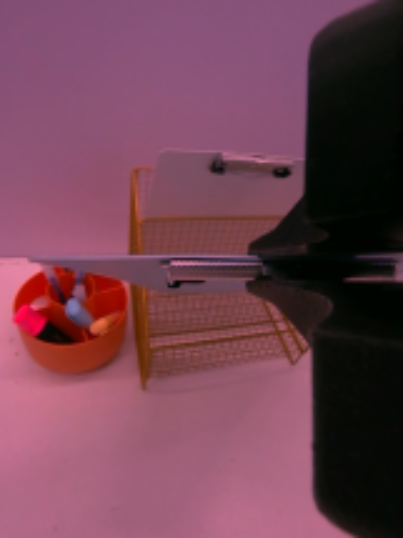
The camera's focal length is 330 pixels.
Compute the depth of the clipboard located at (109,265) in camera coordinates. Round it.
15cm
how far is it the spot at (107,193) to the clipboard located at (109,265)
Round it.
46cm
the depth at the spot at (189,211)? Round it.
44cm
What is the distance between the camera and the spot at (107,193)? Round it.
57cm
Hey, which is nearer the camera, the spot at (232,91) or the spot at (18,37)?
The spot at (18,37)
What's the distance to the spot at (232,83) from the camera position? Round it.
49cm
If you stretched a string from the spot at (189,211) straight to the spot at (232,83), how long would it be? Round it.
21cm
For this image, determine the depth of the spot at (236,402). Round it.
49cm
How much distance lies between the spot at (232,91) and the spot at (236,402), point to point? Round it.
47cm
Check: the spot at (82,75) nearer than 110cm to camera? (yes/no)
Yes
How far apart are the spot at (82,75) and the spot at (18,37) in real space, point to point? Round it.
8cm
